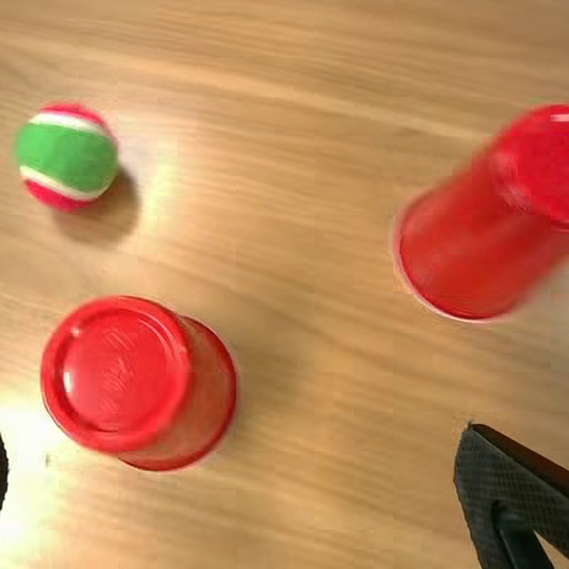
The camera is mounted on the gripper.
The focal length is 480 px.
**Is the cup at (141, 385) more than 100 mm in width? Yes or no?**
No.

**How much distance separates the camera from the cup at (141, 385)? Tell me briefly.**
From the lens, the cup at (141, 385) is about 188 mm away.

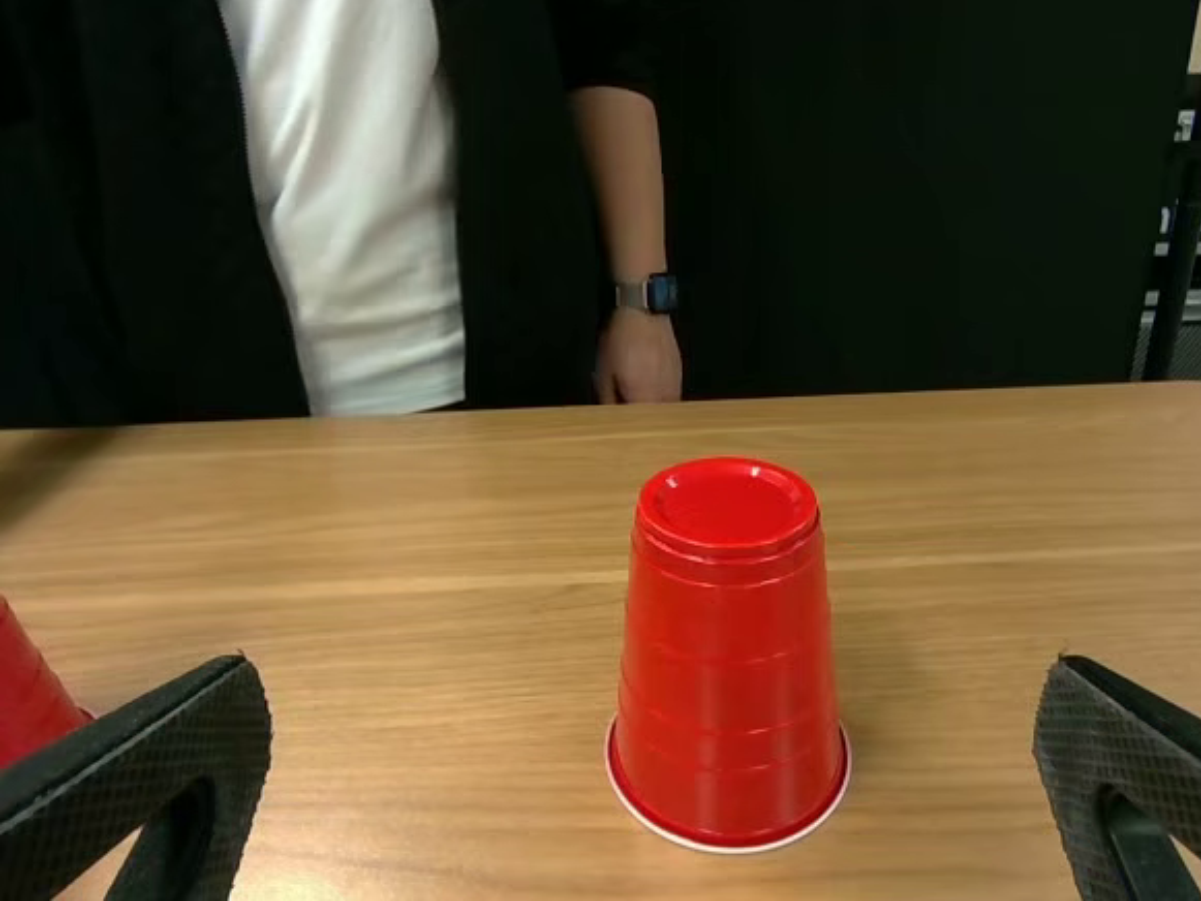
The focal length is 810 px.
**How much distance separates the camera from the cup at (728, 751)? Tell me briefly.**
From the lens, the cup at (728, 751) is about 270 mm away.

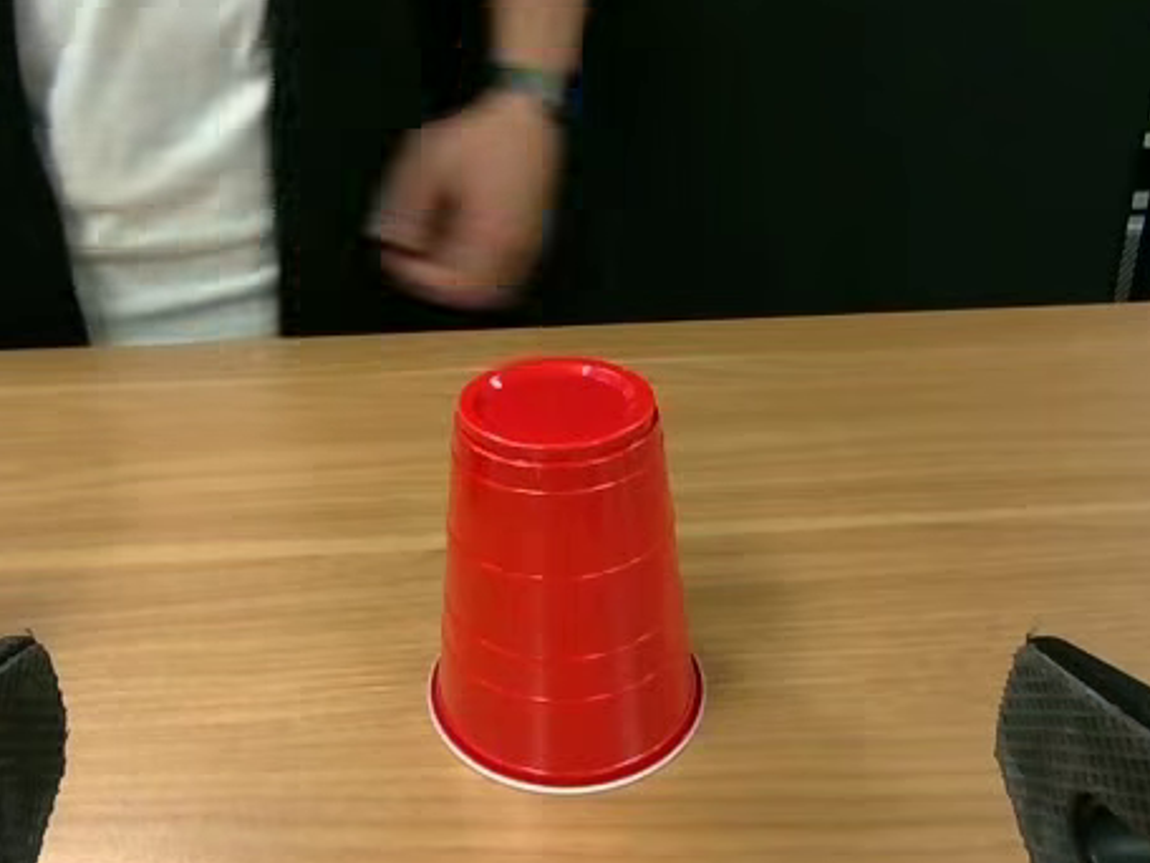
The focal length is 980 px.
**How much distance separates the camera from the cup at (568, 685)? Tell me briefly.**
From the lens, the cup at (568, 685) is about 299 mm away.

